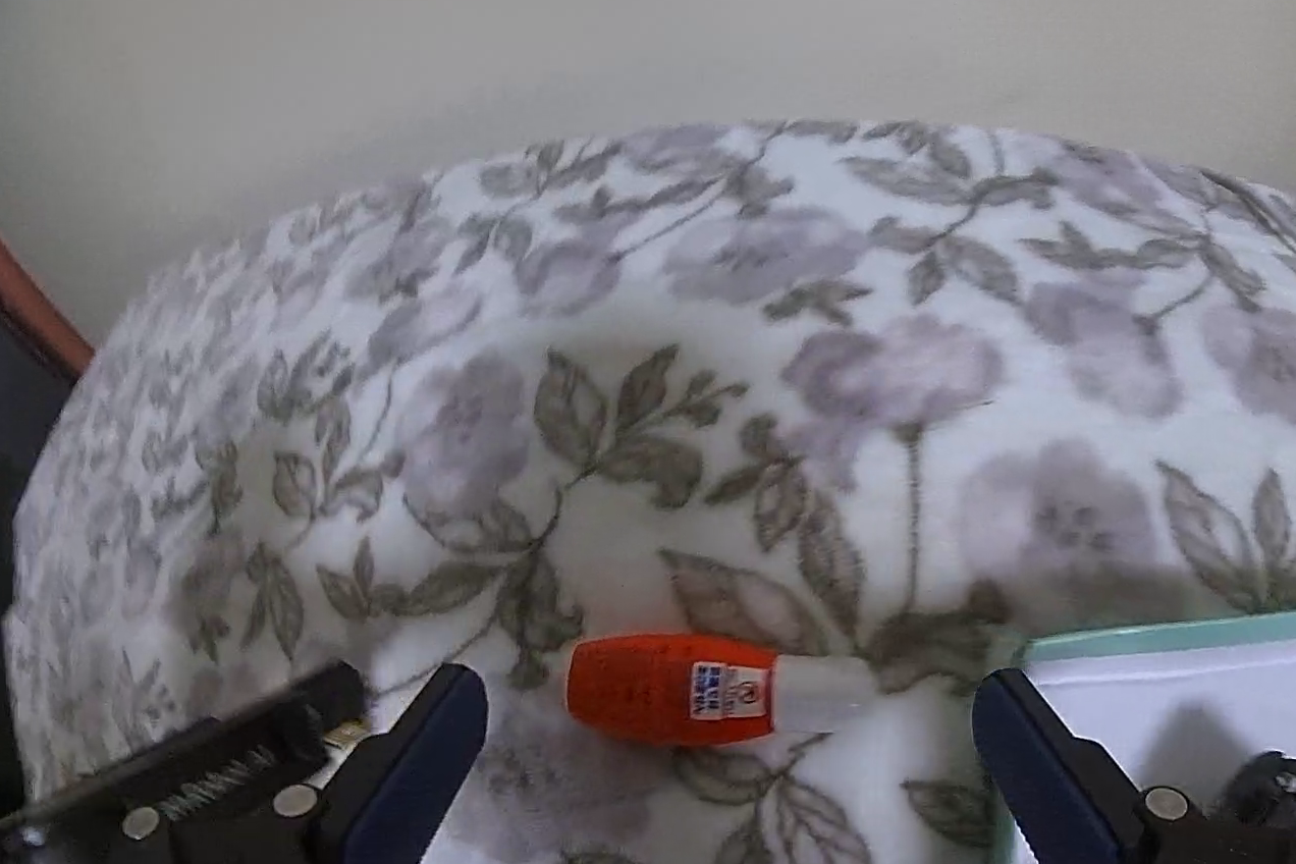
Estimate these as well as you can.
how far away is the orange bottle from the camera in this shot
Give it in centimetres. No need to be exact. 14
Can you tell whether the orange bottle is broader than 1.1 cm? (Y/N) Y.
